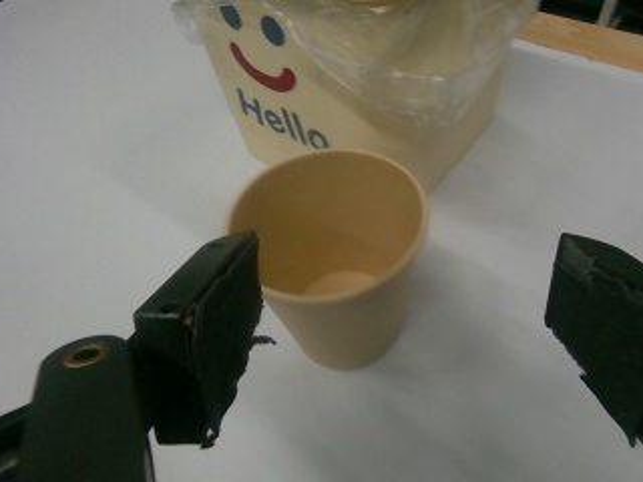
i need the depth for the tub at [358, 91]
0.180 m.
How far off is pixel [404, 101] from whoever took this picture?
0.177 m.
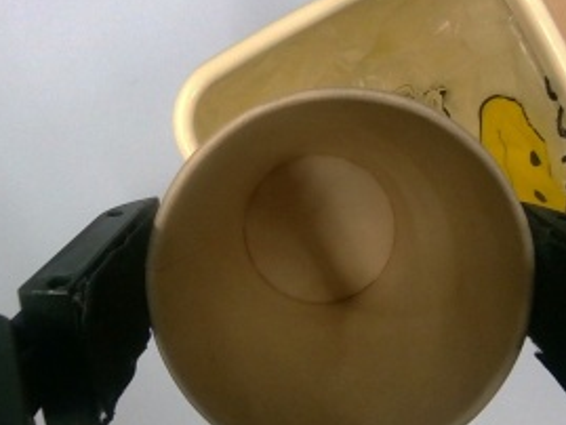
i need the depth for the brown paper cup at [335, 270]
0.160 m.
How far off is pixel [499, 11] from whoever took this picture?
0.198 m.
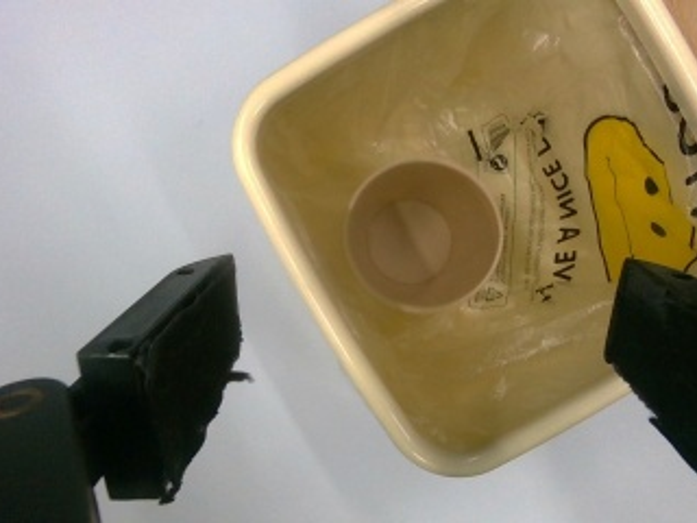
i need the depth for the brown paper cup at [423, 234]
0.294 m.
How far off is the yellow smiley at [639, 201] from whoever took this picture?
0.214 m.
